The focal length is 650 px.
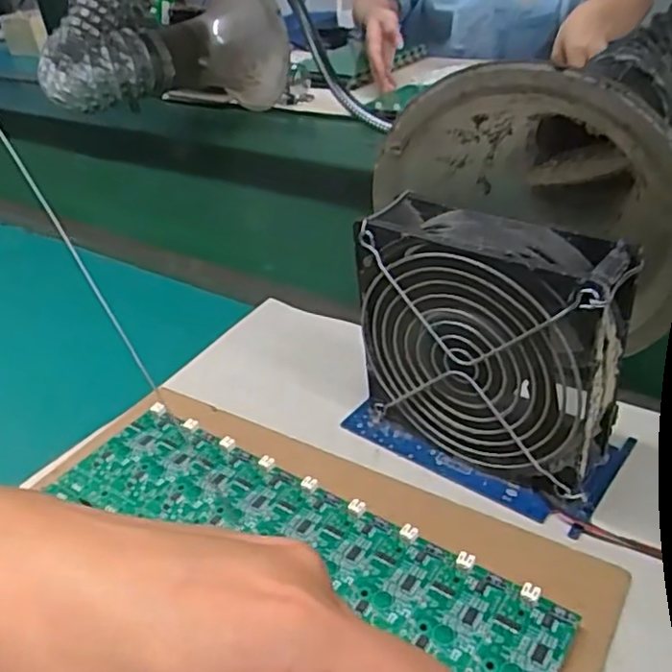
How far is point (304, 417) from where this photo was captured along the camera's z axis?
37.9 centimetres

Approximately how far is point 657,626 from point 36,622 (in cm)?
22.6

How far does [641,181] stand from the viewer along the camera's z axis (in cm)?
32.1

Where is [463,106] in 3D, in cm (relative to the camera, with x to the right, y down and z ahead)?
(6.4, -11.5, 32.7)

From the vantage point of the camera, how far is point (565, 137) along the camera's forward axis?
0.435 m

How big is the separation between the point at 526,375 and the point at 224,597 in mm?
170

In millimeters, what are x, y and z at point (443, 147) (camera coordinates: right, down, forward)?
(59, -104, 359)

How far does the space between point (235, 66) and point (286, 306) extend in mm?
512

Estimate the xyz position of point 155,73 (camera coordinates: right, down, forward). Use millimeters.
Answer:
(-222, -322, 800)

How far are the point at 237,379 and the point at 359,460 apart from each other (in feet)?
0.362

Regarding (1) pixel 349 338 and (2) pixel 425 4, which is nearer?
(1) pixel 349 338

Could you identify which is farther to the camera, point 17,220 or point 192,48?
point 192,48

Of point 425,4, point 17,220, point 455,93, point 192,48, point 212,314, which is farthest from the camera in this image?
point 425,4

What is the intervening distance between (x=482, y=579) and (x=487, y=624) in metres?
0.019

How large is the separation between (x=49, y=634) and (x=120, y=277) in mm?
413

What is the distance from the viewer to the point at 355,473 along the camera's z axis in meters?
0.337

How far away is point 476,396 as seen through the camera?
306mm

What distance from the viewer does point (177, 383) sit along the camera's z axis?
41.6 centimetres

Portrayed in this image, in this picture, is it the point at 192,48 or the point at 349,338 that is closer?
the point at 349,338

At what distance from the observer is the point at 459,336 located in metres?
0.295

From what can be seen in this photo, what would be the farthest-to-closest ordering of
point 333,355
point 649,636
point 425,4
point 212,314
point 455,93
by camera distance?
1. point 425,4
2. point 212,314
3. point 333,355
4. point 455,93
5. point 649,636

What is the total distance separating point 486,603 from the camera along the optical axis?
26.0 centimetres

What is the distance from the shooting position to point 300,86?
3.231ft
